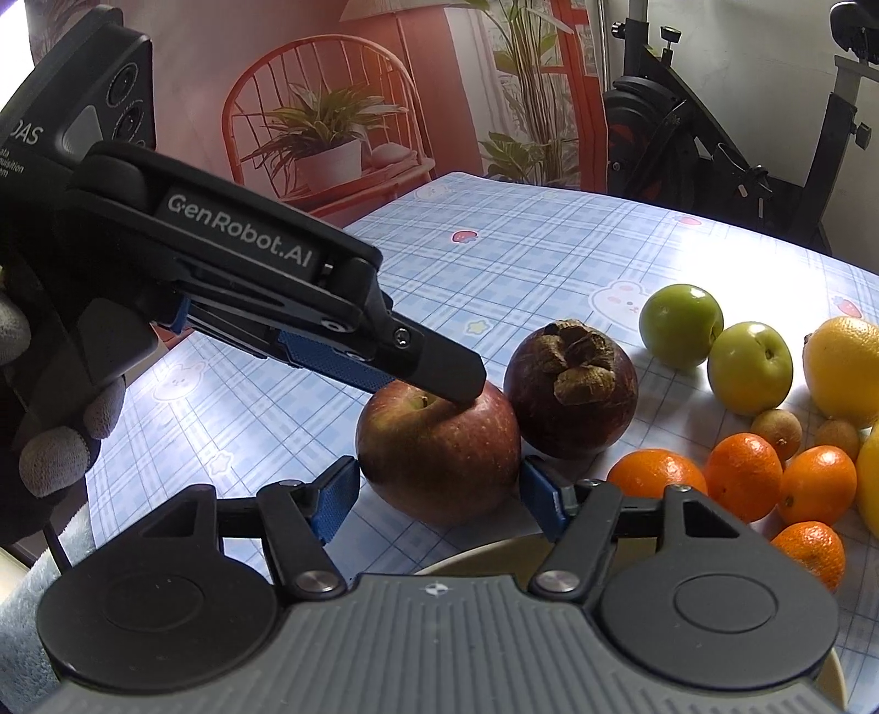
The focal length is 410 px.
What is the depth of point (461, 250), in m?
0.358
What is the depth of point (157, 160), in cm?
6.5
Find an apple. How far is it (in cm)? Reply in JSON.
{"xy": [437, 451], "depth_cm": 11.8}
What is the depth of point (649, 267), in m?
0.275
